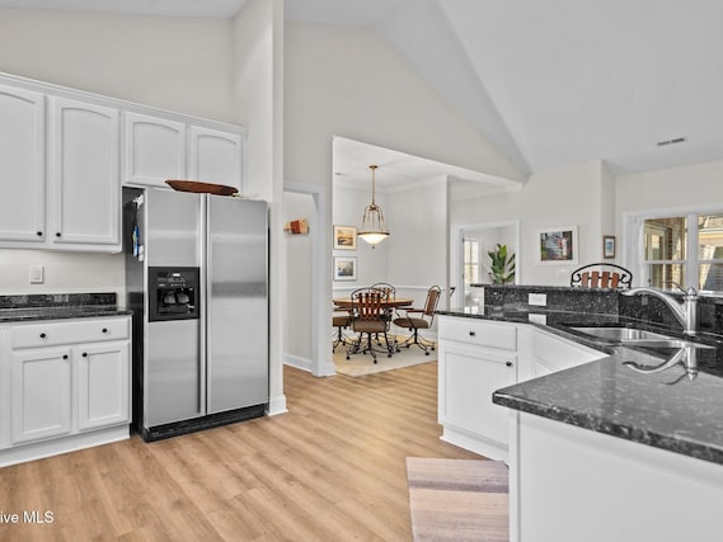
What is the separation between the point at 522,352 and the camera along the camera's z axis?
8.19ft

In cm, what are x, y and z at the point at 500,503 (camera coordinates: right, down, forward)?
(69, 117, 219)

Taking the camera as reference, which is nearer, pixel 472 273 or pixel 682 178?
pixel 682 178

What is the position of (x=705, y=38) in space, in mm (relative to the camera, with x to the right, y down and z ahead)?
(3048, -2062, 3937)

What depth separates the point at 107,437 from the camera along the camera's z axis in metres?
2.84

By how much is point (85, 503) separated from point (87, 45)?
126 inches

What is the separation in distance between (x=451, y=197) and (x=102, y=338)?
6.46m

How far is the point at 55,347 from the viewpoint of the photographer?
259cm

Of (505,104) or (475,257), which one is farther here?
(475,257)

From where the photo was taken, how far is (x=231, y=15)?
3938 millimetres

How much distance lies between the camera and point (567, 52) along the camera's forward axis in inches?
177

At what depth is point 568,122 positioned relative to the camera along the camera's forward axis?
17.8 feet

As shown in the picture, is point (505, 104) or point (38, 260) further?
point (505, 104)

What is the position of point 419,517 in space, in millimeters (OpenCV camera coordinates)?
(275, 1168, 2048)

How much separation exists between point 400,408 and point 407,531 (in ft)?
5.70

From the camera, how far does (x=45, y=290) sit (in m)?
3.02

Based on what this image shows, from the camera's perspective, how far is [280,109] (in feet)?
11.7

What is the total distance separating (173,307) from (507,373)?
2.25 m

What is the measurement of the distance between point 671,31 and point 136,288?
5057mm

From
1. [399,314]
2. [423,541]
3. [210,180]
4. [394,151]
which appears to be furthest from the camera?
[399,314]

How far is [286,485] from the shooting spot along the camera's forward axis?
2.31 m

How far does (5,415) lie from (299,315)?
3.17 m

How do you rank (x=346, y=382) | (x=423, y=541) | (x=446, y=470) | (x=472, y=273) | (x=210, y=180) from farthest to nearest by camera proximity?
1. (x=472, y=273)
2. (x=346, y=382)
3. (x=210, y=180)
4. (x=446, y=470)
5. (x=423, y=541)
